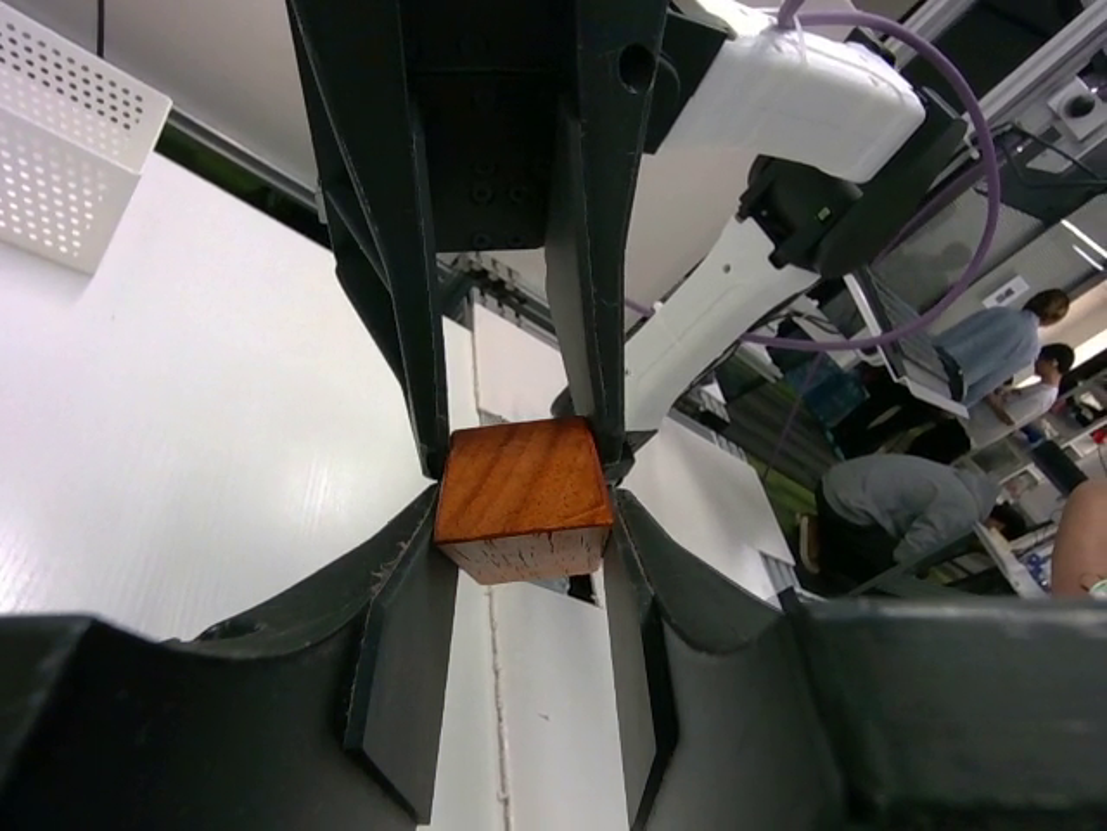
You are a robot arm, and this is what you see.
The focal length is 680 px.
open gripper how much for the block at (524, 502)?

32mm

